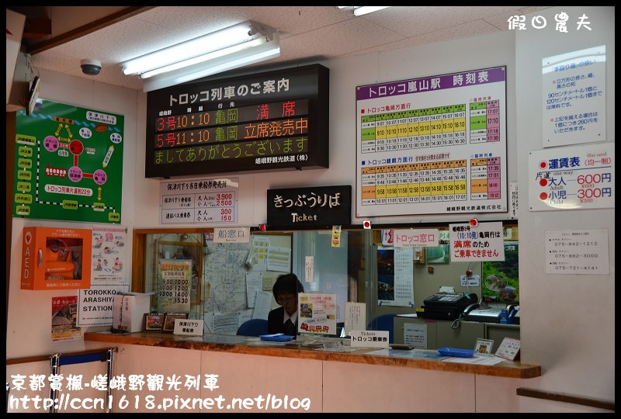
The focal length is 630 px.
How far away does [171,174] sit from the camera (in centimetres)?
464

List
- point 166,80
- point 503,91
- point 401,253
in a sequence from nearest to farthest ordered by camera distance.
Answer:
point 503,91 → point 166,80 → point 401,253

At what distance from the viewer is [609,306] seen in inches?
120

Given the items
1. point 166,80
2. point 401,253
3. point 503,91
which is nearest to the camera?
point 503,91

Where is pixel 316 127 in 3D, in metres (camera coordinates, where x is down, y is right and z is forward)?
(-0.53, 0.04, 4.08)

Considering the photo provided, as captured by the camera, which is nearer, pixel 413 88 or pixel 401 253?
pixel 413 88

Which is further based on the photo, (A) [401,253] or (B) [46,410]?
(A) [401,253]

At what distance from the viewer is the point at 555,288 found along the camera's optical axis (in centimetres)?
323

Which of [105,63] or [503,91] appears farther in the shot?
[105,63]

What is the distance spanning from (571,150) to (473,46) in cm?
95

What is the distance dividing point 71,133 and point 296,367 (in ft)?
7.91

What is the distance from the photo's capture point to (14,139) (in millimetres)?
4375

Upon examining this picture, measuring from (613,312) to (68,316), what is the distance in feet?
12.0

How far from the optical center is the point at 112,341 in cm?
461

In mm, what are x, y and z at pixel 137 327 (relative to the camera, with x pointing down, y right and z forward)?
(897, -1309, 4781)

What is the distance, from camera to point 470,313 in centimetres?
508

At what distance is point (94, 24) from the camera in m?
3.68

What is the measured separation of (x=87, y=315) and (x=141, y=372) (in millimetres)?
599

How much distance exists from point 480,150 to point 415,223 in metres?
0.58

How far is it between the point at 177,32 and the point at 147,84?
2.92ft

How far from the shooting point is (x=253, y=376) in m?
4.27

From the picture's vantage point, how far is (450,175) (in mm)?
3783

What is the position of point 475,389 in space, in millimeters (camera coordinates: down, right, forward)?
(983, 898, 3436)
